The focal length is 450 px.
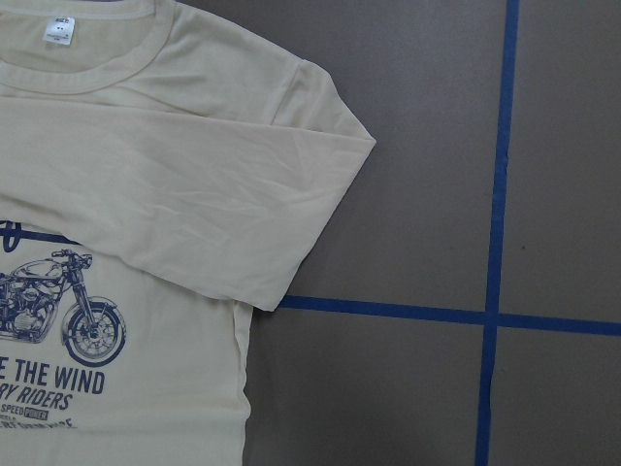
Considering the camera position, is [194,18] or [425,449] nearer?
[425,449]

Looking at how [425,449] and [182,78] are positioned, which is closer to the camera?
[425,449]

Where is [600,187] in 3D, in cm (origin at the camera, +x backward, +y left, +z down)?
(-34.5, -22.3, -3.4)

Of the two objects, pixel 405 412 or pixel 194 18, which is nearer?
pixel 405 412

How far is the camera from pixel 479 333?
0.34m

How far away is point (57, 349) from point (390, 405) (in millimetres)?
264

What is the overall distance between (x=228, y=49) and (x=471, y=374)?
12.57 inches

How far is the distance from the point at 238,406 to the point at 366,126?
0.24m

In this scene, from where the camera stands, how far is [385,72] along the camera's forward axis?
35.8 centimetres

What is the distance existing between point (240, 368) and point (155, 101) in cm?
22.4

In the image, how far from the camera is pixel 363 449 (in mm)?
342

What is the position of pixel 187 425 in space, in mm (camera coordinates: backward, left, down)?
(-339, 94, 147)

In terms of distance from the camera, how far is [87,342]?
1.157 feet

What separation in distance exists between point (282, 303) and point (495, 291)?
0.16 meters

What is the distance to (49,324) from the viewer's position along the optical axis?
0.35m

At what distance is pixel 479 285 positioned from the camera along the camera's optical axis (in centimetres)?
34.5

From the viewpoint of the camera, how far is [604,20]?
35.3 cm

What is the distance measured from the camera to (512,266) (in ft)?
1.13

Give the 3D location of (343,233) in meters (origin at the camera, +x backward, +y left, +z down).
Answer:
(-0.352, -0.025, 0.001)

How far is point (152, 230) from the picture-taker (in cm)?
35.5

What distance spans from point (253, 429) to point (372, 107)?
26.8cm
